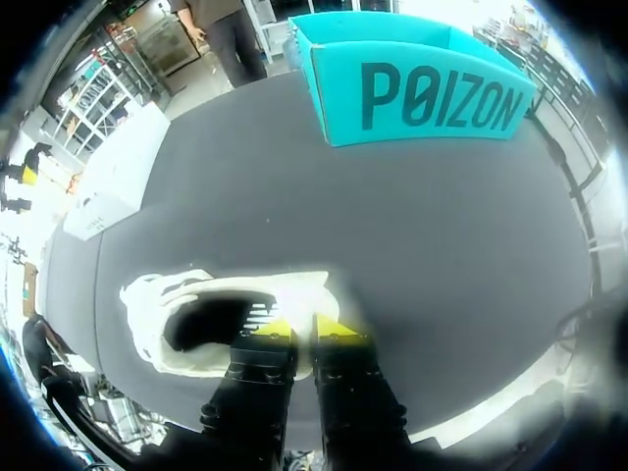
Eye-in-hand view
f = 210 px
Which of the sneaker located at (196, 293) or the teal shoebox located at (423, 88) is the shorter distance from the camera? The sneaker.
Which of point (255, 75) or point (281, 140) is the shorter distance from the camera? Point (281, 140).
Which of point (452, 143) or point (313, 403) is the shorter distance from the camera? Point (313, 403).
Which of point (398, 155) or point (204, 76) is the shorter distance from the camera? Point (398, 155).
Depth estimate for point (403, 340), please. 185 millimeters.
